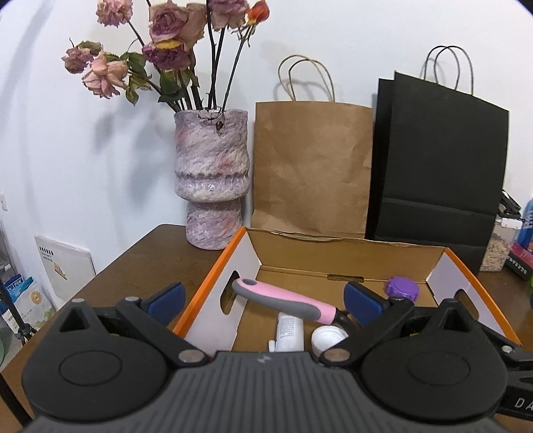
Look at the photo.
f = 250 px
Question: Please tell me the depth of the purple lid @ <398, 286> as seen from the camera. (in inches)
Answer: roughly 12.3 inches

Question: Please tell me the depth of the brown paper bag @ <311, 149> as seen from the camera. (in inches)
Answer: roughly 15.3 inches

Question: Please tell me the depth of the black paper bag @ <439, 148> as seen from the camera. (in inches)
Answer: roughly 11.9 inches

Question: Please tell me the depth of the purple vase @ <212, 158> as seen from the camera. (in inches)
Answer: roughly 14.1 inches

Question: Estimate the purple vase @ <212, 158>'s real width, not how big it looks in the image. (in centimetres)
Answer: roughly 12.3 centimetres

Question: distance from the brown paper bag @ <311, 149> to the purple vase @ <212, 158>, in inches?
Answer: roughly 6.3 inches

